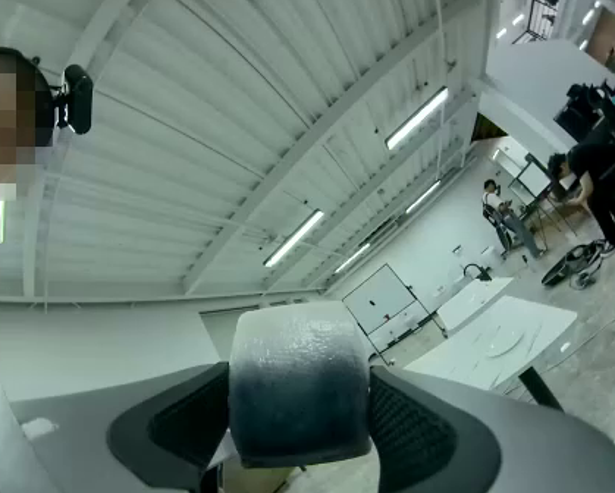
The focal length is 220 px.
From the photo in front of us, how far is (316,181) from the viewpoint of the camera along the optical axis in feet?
10.009

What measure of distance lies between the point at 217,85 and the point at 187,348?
296.4cm

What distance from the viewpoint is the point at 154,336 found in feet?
7.597

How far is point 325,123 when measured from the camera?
2128 mm

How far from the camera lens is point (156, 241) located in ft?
7.066

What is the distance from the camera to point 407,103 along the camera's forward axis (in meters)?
2.746

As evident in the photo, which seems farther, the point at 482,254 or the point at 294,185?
the point at 482,254

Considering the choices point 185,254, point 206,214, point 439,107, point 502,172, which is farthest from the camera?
point 502,172

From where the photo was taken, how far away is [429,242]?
539.8 centimetres

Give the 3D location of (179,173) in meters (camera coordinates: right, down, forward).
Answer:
(-1.146, -0.666, 1.791)

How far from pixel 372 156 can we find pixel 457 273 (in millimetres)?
3886

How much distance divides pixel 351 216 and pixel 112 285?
417.6 centimetres

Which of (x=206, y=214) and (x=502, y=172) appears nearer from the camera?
(x=206, y=214)

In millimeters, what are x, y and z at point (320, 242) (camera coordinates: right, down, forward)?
(252, -73, 4218)

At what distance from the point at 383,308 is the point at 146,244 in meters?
4.085

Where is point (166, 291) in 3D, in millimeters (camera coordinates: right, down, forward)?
(-1913, 593, 2657)

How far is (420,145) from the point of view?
3.534 m

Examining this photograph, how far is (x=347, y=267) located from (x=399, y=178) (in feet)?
7.841

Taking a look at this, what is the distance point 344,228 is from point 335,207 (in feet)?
2.974

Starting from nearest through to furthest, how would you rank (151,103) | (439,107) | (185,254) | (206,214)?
(151,103) < (206,214) < (185,254) < (439,107)

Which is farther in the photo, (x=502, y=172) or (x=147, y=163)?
(x=502, y=172)

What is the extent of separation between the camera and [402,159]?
3653 millimetres

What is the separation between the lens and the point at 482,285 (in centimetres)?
226.4
